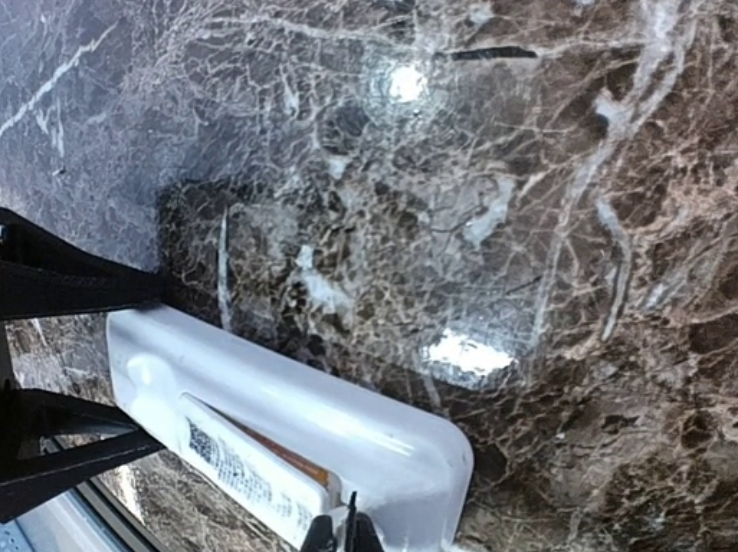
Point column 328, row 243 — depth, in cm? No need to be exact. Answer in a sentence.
From the lens, point column 328, row 243 is about 12 centimetres away.
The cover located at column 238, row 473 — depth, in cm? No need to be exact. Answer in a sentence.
From the lens, the cover located at column 238, row 473 is about 11 centimetres away.
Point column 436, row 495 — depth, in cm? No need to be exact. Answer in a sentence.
From the lens, point column 436, row 495 is about 10 centimetres away.
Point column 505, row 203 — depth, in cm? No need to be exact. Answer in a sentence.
From the lens, point column 505, row 203 is about 9 centimetres away.
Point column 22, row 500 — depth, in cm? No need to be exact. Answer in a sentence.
From the lens, point column 22, row 500 is about 13 centimetres away.
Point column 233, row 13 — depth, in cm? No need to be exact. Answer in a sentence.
From the lens, point column 233, row 13 is about 12 centimetres away.
